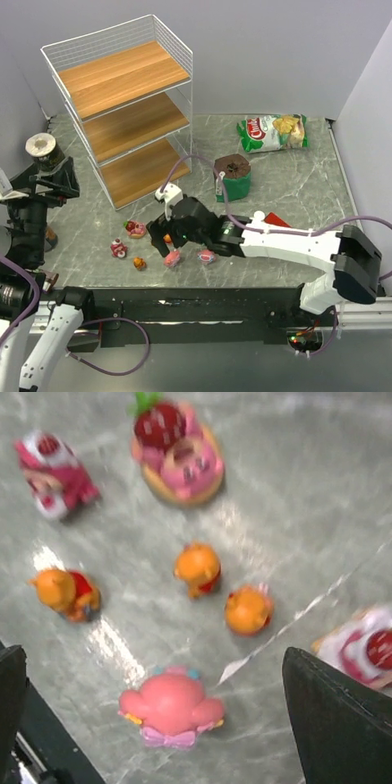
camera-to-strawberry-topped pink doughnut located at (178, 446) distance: 27.4 centimeters
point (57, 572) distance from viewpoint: 26.6 centimeters
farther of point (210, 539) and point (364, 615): point (210, 539)
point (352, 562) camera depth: 29.3 centimeters
